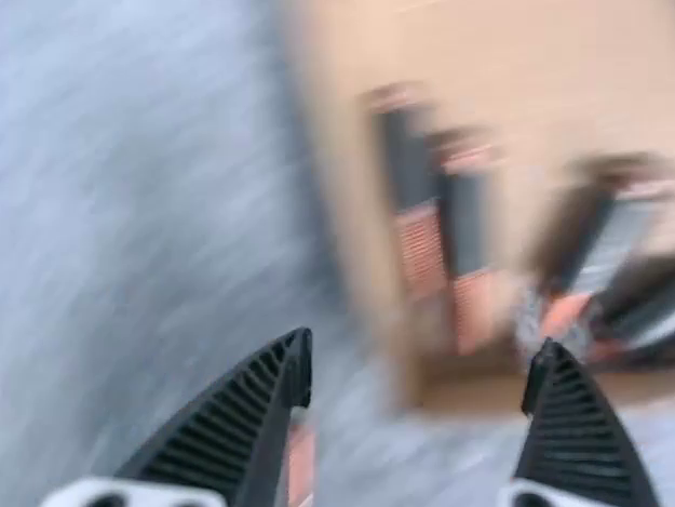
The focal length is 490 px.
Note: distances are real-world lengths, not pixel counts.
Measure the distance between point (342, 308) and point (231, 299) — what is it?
4.6 centimetres

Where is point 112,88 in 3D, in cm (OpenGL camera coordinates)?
(-10.0, 7.3, -22.0)

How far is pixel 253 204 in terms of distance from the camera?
19.7cm

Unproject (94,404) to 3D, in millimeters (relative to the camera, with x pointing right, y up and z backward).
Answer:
(-102, -63, -207)

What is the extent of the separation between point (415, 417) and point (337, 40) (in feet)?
0.48

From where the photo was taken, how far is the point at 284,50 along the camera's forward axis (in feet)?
0.65

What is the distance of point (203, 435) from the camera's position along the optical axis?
8.7 cm

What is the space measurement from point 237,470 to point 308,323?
4.14 inches

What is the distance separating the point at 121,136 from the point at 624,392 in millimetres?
214

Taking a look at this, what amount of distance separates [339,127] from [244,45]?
5.6 cm

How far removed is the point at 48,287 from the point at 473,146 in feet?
0.62

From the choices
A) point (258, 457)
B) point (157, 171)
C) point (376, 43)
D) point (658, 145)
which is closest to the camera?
point (258, 457)

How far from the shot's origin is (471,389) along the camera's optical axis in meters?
0.16

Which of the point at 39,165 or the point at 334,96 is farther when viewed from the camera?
the point at 39,165

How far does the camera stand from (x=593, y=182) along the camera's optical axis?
0.16 m

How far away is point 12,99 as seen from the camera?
23.4cm

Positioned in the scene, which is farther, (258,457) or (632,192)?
(632,192)

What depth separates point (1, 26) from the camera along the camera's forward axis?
240 millimetres

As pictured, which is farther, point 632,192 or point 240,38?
point 240,38

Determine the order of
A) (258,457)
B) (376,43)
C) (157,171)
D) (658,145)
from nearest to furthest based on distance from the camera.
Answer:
(258,457) < (658,145) < (376,43) < (157,171)

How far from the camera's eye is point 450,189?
0.16 meters

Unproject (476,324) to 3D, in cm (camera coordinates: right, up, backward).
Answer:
(4.8, -2.5, -16.7)

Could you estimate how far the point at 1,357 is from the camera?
222 mm
